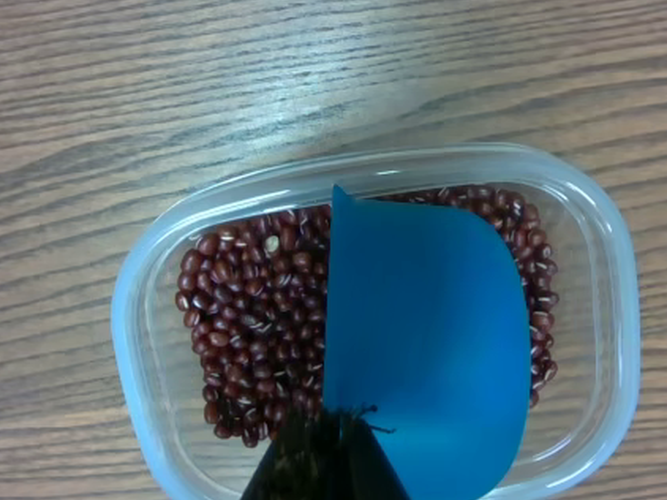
- closer to gripper tips (the scoop, the bowl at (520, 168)): the scoop
